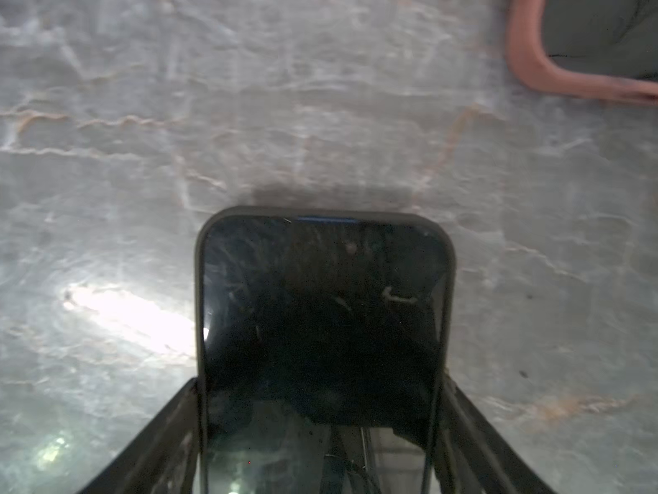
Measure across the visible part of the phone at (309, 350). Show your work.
True size ~ 6.8 cm
Opposite edges: (198, 350), (445, 350)
Size in pixels = 445 - 198 = 247 px
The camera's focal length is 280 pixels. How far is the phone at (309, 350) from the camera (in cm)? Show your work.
Depth = focal length * true size / size in pixels = 280 * 6.8 / 247 = 7.7 cm
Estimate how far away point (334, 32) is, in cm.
8.2
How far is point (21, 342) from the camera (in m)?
0.095
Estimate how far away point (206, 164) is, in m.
0.087
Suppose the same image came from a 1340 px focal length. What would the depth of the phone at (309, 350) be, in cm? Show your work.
Depth = focal length * true size / size in pixels = 1340 * 6.8 / 247 = 36.9 cm
